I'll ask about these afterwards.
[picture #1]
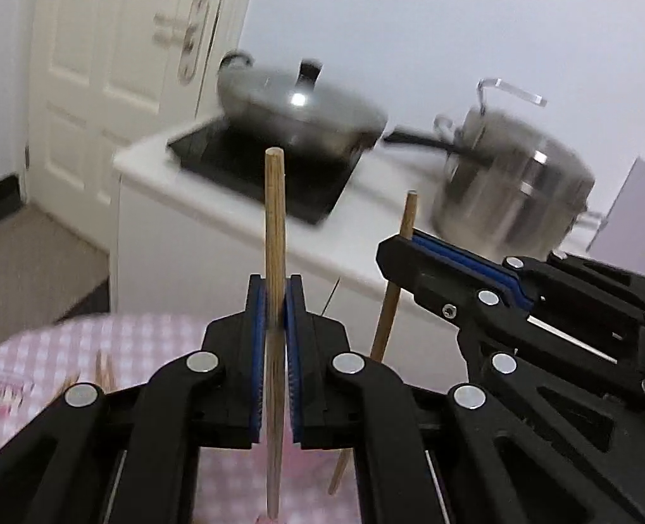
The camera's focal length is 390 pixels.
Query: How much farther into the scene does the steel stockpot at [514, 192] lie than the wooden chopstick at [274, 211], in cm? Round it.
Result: 44
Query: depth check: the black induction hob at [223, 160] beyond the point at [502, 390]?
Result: Yes.
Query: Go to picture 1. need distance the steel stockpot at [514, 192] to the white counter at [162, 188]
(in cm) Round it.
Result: 53
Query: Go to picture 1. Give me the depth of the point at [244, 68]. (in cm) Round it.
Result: 65
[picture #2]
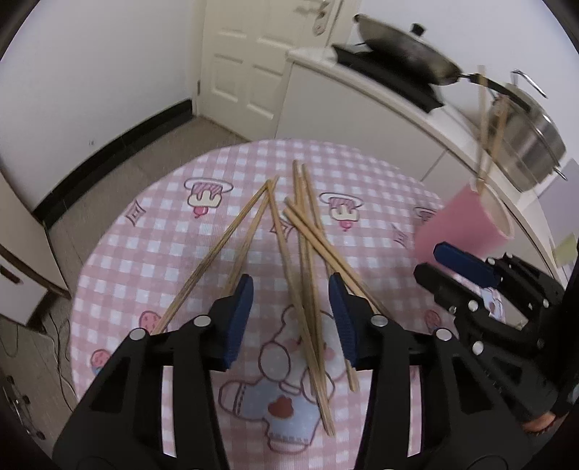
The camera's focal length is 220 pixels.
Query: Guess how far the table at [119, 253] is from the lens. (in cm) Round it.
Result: 16
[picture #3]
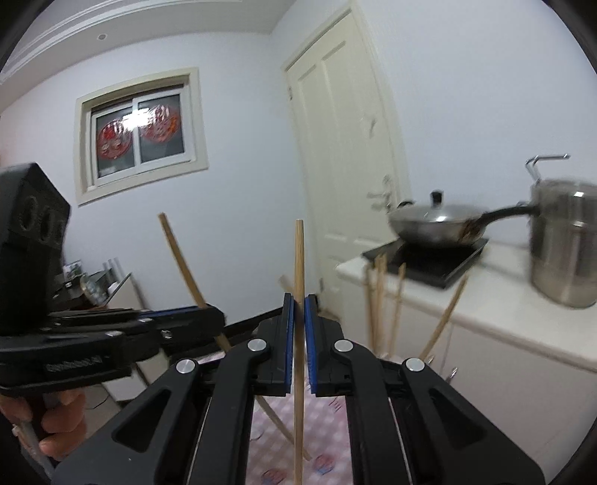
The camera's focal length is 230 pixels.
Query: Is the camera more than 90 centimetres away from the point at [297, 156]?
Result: Yes.
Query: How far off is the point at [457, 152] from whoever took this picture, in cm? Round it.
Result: 64
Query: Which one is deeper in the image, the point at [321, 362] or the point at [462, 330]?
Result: point at [462, 330]
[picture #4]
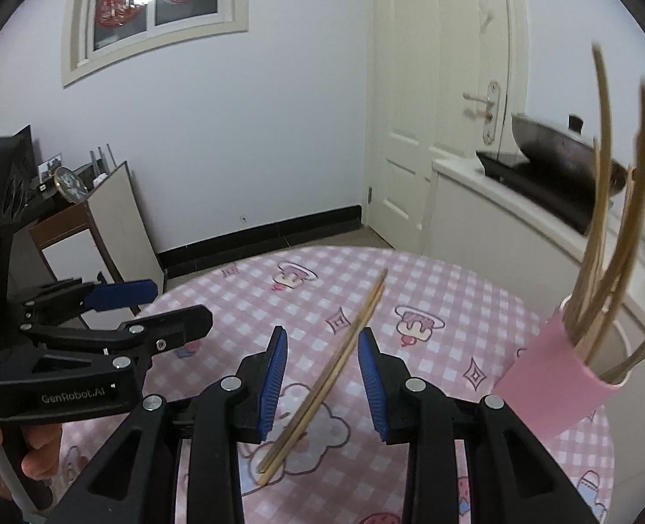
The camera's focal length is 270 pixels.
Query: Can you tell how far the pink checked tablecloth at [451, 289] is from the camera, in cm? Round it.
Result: 29
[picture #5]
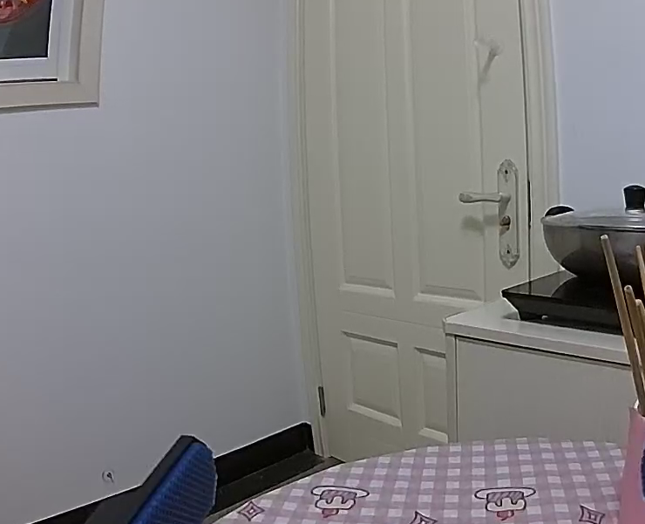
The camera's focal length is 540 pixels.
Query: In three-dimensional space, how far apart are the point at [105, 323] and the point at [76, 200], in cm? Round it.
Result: 36
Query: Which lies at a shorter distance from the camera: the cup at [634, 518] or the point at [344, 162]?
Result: cup at [634, 518]
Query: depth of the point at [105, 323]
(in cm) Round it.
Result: 149
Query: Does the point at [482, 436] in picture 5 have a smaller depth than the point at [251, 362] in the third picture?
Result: No.
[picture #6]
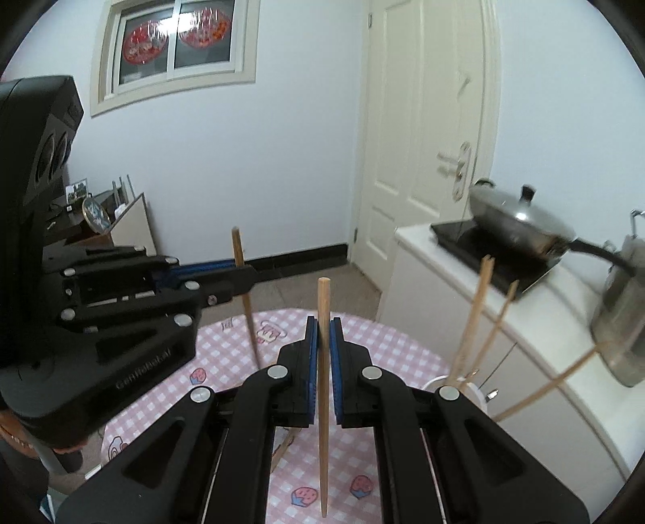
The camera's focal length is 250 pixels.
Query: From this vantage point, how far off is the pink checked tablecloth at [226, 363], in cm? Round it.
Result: 34
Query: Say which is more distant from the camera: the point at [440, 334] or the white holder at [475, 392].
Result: point at [440, 334]
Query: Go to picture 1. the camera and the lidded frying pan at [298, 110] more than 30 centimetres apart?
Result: Yes.
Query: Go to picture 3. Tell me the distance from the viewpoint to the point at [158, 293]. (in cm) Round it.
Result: 139
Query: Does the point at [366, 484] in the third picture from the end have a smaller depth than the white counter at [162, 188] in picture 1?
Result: Yes.
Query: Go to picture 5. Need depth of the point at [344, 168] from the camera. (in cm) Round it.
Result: 163
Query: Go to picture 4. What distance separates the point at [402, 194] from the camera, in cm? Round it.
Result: 137
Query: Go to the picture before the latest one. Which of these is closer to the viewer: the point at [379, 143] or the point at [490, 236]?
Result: point at [490, 236]
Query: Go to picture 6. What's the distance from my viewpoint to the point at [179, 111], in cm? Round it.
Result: 103
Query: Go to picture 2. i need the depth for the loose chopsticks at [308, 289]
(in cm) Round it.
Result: 19
